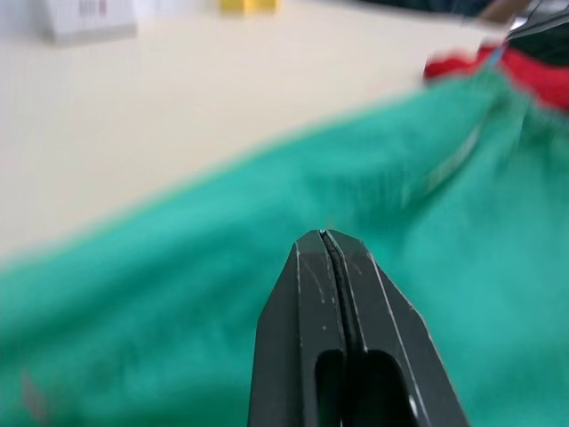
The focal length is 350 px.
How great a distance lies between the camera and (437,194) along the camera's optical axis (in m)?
0.169

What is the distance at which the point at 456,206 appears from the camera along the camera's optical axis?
0.548 ft

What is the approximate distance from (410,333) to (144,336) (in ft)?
0.235

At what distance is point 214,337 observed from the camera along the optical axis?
9.8 cm

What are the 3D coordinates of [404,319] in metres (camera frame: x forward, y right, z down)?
(0.062, 0.021, 0.019)

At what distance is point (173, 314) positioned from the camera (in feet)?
0.329

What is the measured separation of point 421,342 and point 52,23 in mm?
411

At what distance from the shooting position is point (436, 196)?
16.8 cm

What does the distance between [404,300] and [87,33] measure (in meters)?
0.366

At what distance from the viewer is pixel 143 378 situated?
0.300 ft

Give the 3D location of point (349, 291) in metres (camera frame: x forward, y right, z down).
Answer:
(0.066, 0.012, 0.015)

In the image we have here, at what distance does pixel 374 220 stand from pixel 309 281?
0.090 metres

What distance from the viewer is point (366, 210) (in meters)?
0.150

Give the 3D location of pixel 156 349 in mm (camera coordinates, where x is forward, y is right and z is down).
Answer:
(96, -35, 38)

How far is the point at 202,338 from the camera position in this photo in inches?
3.85

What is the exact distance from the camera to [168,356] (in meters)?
0.095
